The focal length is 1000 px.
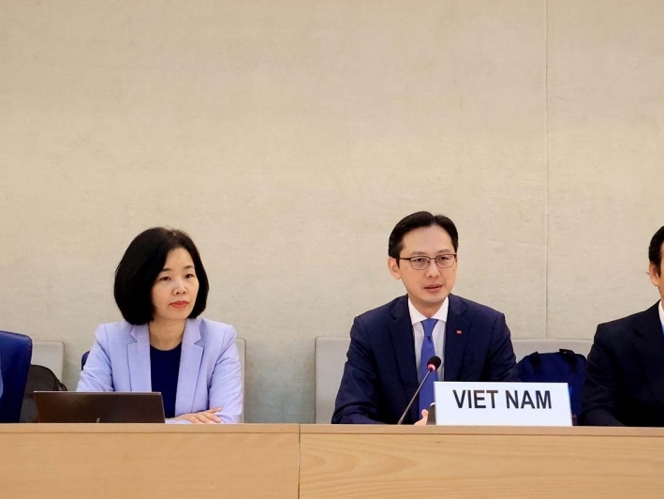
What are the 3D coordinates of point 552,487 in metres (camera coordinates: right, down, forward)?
(0.42, 0.46, 1.91)

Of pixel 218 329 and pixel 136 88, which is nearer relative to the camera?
pixel 218 329

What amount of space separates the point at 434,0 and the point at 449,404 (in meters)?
2.60

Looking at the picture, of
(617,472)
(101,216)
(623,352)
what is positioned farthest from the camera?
(101,216)

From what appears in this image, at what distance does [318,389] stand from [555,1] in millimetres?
1925

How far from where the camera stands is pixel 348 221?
13.9 feet

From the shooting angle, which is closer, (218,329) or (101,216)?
(218,329)

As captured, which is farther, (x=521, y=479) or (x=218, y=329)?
(x=218, y=329)

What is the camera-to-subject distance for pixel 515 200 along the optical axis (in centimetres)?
425

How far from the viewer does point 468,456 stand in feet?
6.32

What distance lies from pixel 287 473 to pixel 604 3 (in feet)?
10.0

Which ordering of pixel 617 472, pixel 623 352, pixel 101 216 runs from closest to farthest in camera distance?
pixel 617 472 → pixel 623 352 → pixel 101 216

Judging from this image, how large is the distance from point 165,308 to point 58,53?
1.74m

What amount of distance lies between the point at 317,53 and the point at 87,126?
1.01 m

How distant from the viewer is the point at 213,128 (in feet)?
13.8

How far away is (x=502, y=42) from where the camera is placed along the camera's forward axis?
427cm

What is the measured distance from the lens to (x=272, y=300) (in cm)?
421

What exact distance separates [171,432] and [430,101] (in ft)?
8.58

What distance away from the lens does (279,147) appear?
4225 millimetres

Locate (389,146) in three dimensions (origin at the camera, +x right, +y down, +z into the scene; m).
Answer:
(0.24, -0.43, 4.23)

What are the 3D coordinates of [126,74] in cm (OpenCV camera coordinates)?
(-86, -73, 421)

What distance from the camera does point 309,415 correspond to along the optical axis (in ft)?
13.9

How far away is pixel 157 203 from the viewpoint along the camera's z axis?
13.7 feet
